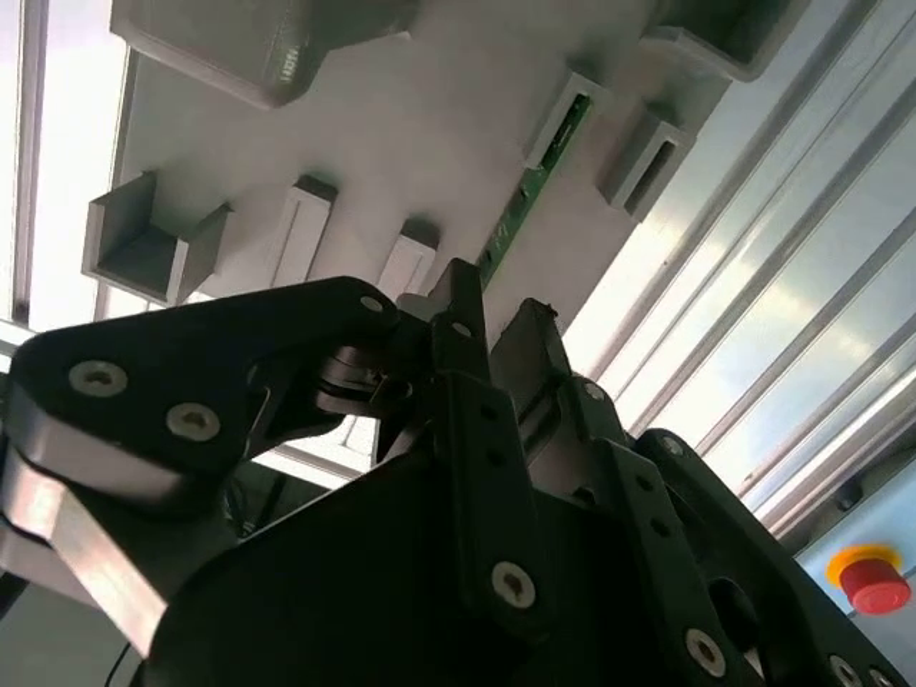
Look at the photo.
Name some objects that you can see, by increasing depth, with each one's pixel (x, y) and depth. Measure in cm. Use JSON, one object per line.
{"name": "gray plastic slot holder", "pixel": [265, 53], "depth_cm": 8.8}
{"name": "gray plastic slot holder", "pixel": [744, 50], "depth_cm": 17.7}
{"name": "gray plastic slot holder", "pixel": [573, 85], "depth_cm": 19.2}
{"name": "gray plastic slot holder", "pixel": [647, 162], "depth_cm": 20.5}
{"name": "green memory module", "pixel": [531, 183], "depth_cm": 22.0}
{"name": "gray plastic slot holder", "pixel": [307, 211], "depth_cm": 23.4}
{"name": "gray plastic slot holder", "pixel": [125, 251], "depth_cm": 23.5}
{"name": "gray plastic slot holder", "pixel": [412, 255], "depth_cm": 24.1}
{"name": "red emergency stop button", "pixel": [869, 577], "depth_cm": 28.6}

